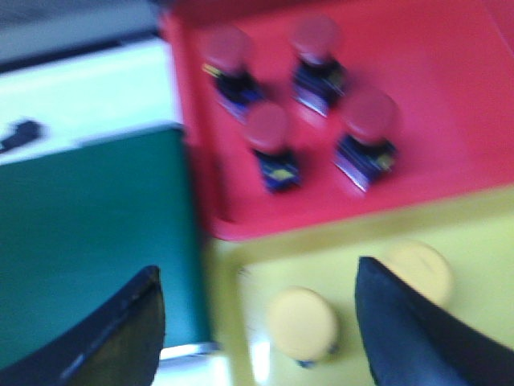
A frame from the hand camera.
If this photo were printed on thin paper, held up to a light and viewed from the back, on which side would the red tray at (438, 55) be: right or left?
left

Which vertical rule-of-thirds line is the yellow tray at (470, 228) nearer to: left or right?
right

